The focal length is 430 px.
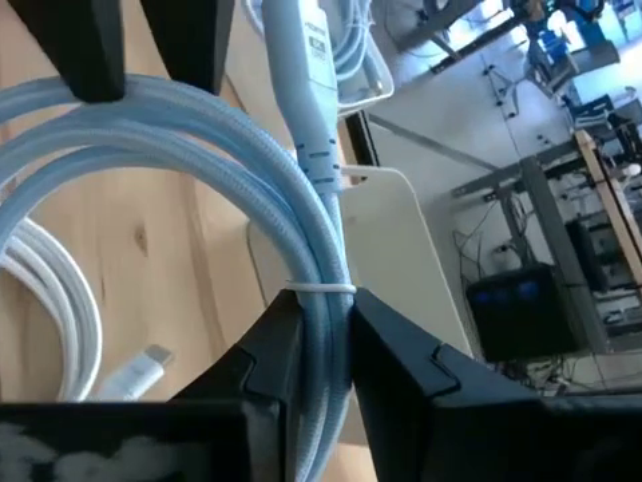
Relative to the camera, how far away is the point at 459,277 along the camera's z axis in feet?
8.791

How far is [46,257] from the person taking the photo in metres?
0.205

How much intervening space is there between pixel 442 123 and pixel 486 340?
1608mm

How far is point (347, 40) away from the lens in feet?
1.340

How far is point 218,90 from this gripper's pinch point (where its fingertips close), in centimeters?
6.9

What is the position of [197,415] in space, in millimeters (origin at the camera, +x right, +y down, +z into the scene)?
(-10, 14, 34)

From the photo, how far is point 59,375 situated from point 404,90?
119.64 inches

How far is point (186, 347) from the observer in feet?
0.868

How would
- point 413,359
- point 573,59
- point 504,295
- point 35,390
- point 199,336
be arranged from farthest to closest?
1. point 573,59
2. point 504,295
3. point 199,336
4. point 35,390
5. point 413,359

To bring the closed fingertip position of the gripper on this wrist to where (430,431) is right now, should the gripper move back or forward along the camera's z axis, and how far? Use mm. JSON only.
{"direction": "back", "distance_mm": 45}

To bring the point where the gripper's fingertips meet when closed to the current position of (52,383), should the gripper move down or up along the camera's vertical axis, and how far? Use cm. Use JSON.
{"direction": "down", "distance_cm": 5.1}

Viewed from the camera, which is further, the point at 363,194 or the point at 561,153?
the point at 561,153

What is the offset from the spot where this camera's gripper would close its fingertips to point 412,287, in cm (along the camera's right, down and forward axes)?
(7.7, 2.2, 28.2)

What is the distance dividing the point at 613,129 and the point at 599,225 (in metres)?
0.639

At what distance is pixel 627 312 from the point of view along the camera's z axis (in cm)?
273.4

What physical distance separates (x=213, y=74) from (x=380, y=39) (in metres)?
3.163

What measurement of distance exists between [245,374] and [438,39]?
3739 mm

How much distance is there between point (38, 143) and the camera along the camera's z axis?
3.66 inches

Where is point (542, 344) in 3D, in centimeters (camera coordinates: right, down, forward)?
(118.5, 55.7, 241.1)

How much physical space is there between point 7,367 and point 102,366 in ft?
0.145

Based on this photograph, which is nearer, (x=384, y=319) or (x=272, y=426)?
(x=272, y=426)

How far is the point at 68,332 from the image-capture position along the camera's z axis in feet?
0.676

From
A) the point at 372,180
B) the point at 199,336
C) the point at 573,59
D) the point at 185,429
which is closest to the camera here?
the point at 185,429

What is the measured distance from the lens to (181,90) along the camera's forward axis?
0.093 metres

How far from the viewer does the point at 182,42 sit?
0.377ft

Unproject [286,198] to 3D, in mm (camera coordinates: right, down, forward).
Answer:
(-8, -9, 95)

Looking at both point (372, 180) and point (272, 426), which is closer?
point (272, 426)
